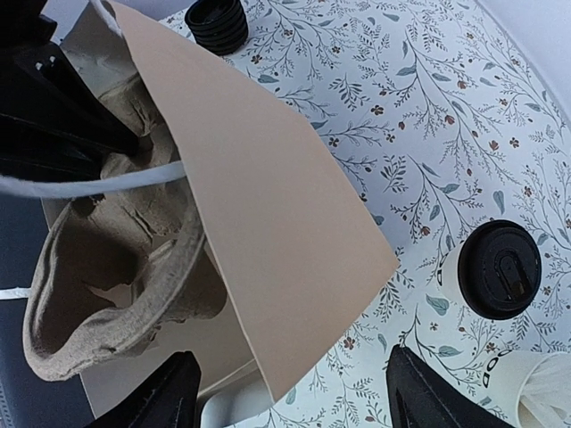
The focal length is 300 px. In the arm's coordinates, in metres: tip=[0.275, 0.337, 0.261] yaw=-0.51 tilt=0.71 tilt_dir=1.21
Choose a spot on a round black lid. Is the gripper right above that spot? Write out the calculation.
Round black lid: pixel (500, 260)
Going straight down, the gripper lands at: (319, 313)
Offset right in the picture ≈ 0.161 m
Offset up in the picture ≈ 0.037 m
Picture right, in the arm's axes = (cos(yaw), sin(yaw)) = (cos(-0.51), sin(-0.51)) = (0.873, -0.488)
Picture up, in the arm's axes = (-sin(yaw), cos(yaw)) = (0.488, 0.873)
Move = offset right × picture right + offset up × picture up = 0.161 × (0.873, -0.488) + 0.037 × (0.488, 0.873) = (0.159, -0.046) m
Target = tip + move = (0.275, 0.337) + (0.159, -0.046) = (0.434, 0.291) m
Length of the move = √(0.159² + (-0.046)²) = 0.166 m
Lined up (within 0.02 m)? 0.166 ≥ 0.02, so no
